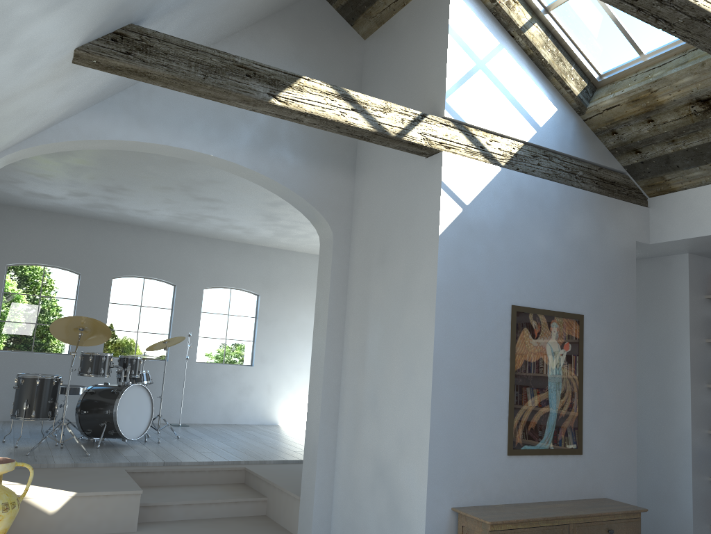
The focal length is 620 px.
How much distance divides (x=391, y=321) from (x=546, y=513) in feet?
5.39

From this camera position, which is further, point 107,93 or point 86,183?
point 86,183

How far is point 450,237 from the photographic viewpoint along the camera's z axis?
423 centimetres

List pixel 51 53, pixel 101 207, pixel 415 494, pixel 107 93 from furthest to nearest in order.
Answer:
pixel 101 207
pixel 107 93
pixel 415 494
pixel 51 53

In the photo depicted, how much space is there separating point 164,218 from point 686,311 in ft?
21.8

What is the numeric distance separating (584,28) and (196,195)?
4.64 metres

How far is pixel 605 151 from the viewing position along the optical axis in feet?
16.8

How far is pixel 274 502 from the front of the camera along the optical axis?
5564 mm

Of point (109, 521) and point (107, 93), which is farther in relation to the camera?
point (109, 521)

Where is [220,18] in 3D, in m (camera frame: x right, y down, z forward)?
(-0.94, -1.74, 4.31)

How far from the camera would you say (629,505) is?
4.45 meters

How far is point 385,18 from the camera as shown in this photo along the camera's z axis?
5.24 m

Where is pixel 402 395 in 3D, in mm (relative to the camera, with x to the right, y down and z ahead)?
(328, 897, 4310)

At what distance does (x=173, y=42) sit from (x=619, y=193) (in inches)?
146

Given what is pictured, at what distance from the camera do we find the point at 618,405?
16.0ft

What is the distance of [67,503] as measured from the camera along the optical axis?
15.4 feet

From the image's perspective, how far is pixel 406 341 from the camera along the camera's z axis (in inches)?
171

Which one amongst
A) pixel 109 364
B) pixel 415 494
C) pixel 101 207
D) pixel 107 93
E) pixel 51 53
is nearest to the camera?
pixel 51 53

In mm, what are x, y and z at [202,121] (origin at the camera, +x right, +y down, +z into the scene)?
(-1187, -1128, 4774)

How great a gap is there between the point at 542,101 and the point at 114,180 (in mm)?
4706

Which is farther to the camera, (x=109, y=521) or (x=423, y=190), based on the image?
(x=109, y=521)

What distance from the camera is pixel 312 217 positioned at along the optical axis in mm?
5349

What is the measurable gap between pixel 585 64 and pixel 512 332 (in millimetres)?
2233
